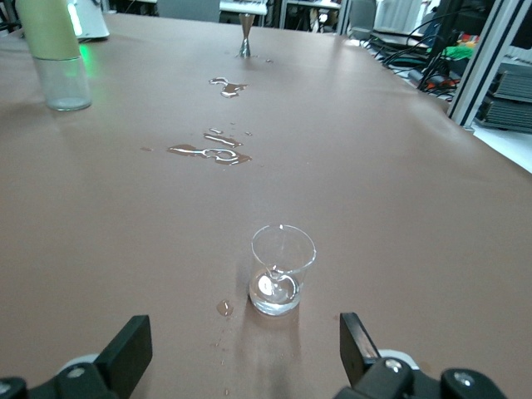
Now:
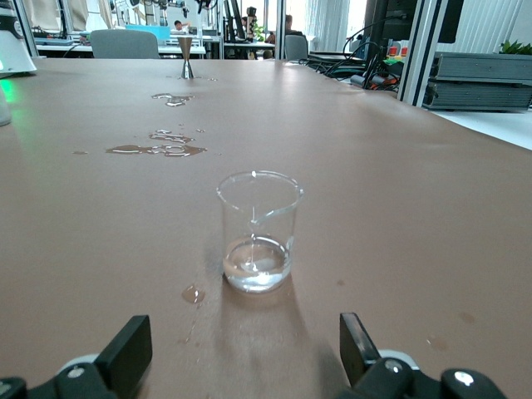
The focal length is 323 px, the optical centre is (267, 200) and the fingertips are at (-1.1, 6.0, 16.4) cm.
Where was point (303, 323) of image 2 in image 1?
[300, 347]
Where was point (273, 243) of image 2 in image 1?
[289, 278]
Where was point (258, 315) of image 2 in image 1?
[268, 334]
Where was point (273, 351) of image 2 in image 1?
[275, 364]
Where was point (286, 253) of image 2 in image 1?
[296, 289]
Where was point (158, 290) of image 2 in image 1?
[200, 300]
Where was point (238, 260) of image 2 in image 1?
[260, 287]
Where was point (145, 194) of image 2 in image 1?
[196, 204]
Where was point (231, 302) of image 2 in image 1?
[251, 319]
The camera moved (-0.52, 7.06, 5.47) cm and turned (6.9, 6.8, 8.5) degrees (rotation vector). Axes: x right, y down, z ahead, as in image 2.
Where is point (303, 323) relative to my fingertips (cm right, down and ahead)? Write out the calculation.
In image 1: (300, 347)
Lens distortion: small
Corrected for the turn = (300, 347) rotated by (-6.9, -6.8, -8.5) degrees = (288, 391)
Shift in y = 391 - 323 = 68 px
Pixels from centre = 391 - 200 = 191 px
Depth = (focal length · move down - pixels from centre · move ahead) / shift = (323 · 7.06 - 191 · 5.47) / 68 = (2280.38 - 1044.77) / 68 = 1235.61 / 68 = 18.2 cm
Right of the camera = (x - centre x) · depth / focal length = (303 - 267) · 18.2 / 323 = 2.0 cm
Down from the camera = (y - centre y) · depth / focal length = (323 - 200) · 18.2 / 323 = 6.9 cm
From the fingertips = (right, down, depth) - fingertips = (2.0, 6.9, 18.2) - (-1.1, 6.0, 16.4) = (3.1, 0.9, 1.8) cm
Is that point where the fingertips would close? no
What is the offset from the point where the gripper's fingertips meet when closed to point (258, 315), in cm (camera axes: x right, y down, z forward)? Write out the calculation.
In image 1: (268, 334)
Lens distortion: small
Corrected for the turn = (268, 334) rotated by (-6.9, -6.8, -8.5) degrees = (253, 384)
Shift in y = 384 - 315 = 69 px
Pixels from centre = 384 - 200 = 184 px
Depth = (focal length · move down - pixels from centre · move ahead) / shift = (323 · 7.06 - 184 · 5.47) / 69 = (2280.38 - 1006.48) / 69 = 1273.9 / 69 = 18.5 cm
Right of the camera = (x - centre x) · depth / focal length = (258 - 267) · 18.5 / 323 = -0.5 cm
Down from the camera = (y - centre y) · depth / focal length = (315 - 200) · 18.5 / 323 = 6.6 cm
From the fingertips = (right, down, depth) - fingertips = (-0.5, 6.6, 18.5) - (-1.1, 6.0, 16.4) = (0.6, 0.6, 2.1) cm
Is that point where the fingertips would close? no
